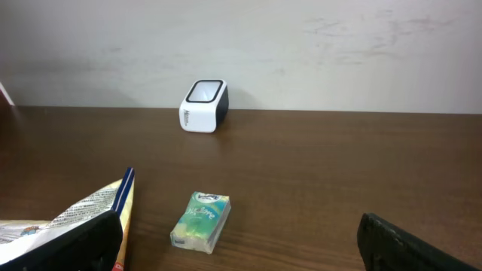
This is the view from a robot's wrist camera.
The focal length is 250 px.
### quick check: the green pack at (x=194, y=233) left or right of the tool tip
Left.

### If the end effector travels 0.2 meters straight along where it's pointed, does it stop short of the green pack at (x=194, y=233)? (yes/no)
No.

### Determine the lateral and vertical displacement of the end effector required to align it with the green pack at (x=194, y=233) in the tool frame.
Left 0.051 meters, down 0.146 meters.

